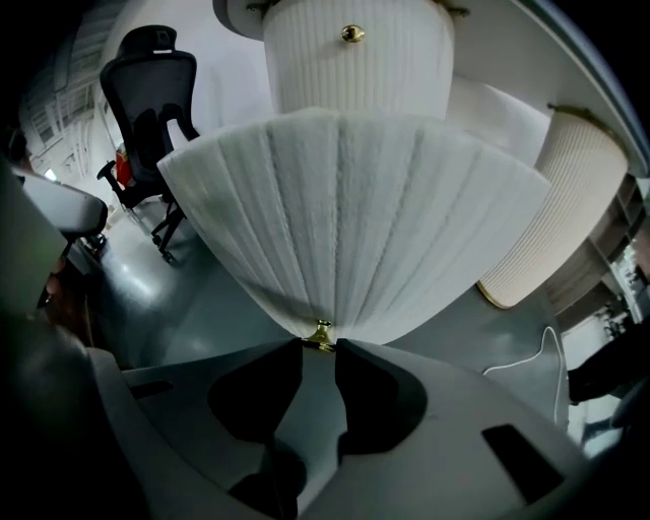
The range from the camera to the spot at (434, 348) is 0.330 metres.
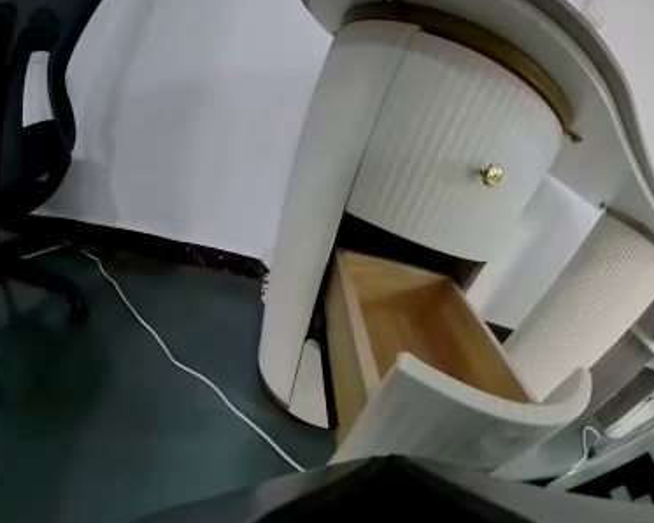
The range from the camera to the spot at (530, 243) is 0.789 metres.
